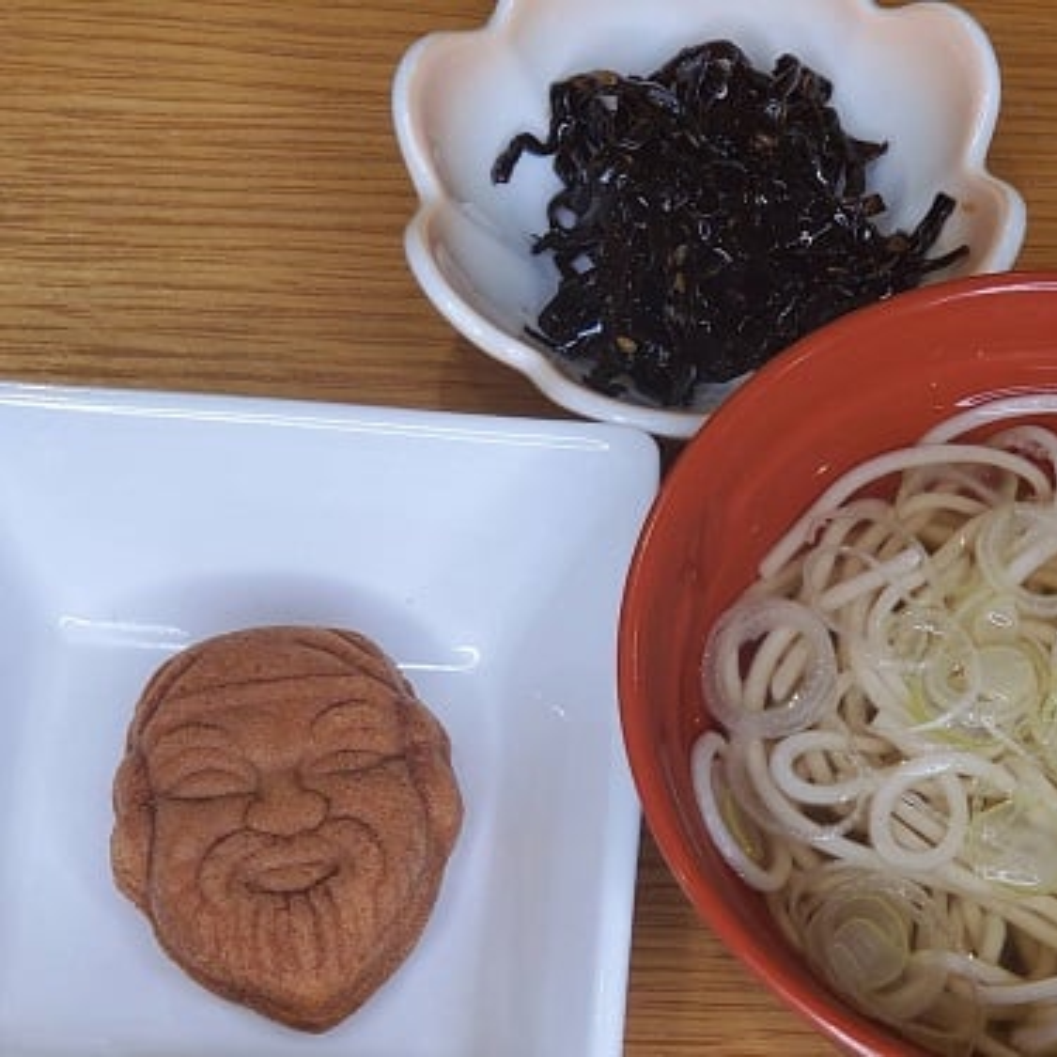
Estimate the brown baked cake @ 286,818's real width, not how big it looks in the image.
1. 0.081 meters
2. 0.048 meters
2. 0.048 meters

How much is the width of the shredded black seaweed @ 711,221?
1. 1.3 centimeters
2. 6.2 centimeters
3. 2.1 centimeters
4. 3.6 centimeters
2. 6.2 centimeters

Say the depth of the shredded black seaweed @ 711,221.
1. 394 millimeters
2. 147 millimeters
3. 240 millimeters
1. 394 millimeters

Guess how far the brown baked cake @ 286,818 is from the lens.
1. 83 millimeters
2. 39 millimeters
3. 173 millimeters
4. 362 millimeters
4. 362 millimeters

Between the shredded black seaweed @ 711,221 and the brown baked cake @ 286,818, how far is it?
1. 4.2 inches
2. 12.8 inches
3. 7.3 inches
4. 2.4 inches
1. 4.2 inches

